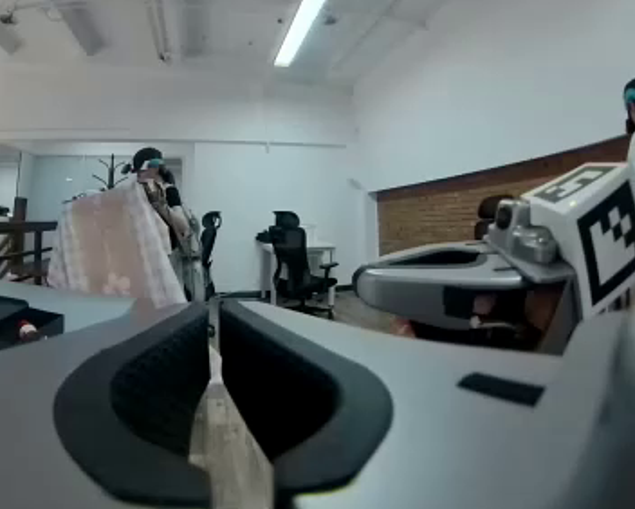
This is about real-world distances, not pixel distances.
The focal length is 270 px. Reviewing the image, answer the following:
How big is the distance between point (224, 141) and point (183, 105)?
85.8cm

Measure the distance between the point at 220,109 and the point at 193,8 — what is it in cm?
154.9

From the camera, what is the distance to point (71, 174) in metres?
3.500

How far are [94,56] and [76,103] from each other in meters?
0.843

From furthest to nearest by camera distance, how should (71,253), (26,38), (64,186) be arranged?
(64,186) > (26,38) > (71,253)

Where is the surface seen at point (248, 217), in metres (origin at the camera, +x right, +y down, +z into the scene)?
(-0.983, -0.516, 3.883)

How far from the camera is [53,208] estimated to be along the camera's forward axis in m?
3.466

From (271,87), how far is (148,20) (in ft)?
7.054

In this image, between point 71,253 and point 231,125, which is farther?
point 231,125

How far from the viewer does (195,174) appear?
11.365ft

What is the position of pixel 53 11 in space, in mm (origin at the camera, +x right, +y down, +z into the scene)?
(-2823, -2679, 1260)

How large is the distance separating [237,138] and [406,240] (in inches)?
113.85

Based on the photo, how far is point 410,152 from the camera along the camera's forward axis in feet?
12.069

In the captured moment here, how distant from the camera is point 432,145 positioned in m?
3.340

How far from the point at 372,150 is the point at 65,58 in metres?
5.284

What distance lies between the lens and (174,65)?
3043mm

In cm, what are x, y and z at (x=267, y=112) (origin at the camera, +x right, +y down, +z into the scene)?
(-66.3, -215.6, 379.7)

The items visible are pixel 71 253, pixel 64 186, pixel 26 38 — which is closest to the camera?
pixel 71 253

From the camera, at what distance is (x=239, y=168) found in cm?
373.3

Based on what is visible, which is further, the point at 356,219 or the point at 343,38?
the point at 356,219

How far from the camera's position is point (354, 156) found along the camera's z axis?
454.4 cm

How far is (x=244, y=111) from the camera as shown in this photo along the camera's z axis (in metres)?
3.635

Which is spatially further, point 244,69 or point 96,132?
point 244,69
